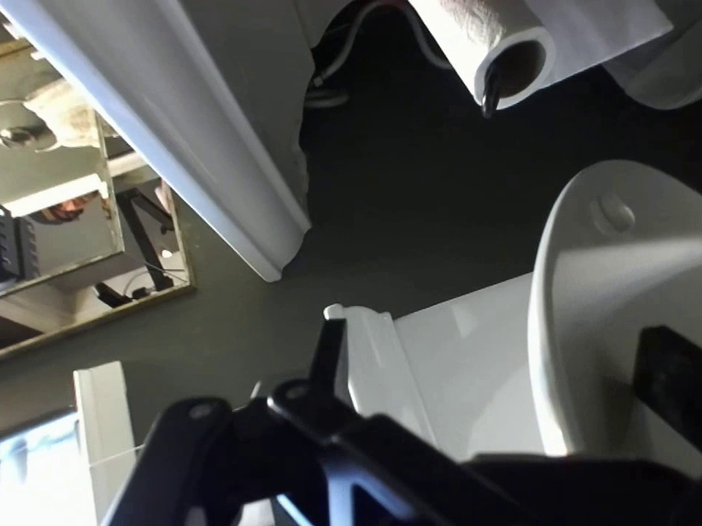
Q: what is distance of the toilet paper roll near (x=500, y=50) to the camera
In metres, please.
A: 0.302 meters
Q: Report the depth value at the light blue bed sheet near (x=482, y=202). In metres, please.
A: There isn't a light blue bed sheet in this view.
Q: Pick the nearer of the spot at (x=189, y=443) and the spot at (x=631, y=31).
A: the spot at (x=189, y=443)
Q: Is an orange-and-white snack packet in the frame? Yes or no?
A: no
